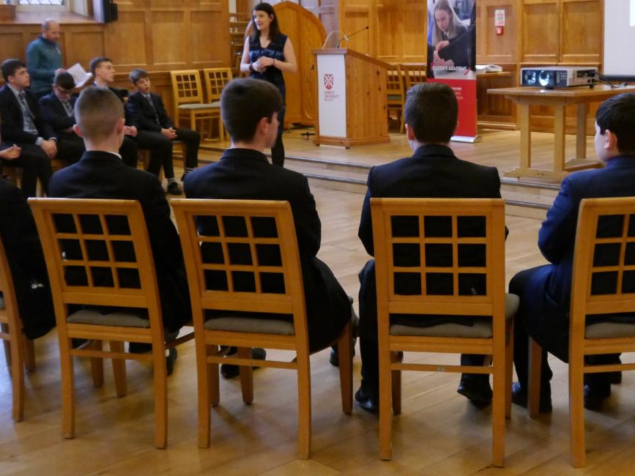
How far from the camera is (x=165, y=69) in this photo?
419 inches

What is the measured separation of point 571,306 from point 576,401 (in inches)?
10.6

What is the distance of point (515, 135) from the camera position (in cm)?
1034

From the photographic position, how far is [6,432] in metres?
3.06

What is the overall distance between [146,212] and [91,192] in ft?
0.66

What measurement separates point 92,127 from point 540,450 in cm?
175

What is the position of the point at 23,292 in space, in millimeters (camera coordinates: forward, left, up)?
(3177, 998, -184)

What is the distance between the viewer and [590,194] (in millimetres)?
2696

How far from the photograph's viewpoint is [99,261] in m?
2.88

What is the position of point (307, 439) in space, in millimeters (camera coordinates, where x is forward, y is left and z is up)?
(2793, 30, -598)

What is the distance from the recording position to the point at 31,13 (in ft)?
32.8

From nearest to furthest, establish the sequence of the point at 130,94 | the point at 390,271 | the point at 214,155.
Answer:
the point at 390,271
the point at 130,94
the point at 214,155

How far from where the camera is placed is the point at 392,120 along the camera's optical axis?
1112 centimetres

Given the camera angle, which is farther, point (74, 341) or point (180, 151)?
point (180, 151)

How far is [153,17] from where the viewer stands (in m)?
10.5

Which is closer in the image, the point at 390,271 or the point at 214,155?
the point at 390,271

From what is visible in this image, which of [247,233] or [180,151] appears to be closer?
[247,233]

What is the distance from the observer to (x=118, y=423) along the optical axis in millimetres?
3100

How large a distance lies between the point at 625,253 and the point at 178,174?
22.7ft

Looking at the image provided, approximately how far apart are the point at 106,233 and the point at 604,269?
4.75 ft

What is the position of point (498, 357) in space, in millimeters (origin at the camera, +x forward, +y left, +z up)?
(2616, -509, -334)

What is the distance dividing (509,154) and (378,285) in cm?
632

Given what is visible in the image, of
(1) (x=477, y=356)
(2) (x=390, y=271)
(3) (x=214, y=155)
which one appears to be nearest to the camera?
(2) (x=390, y=271)
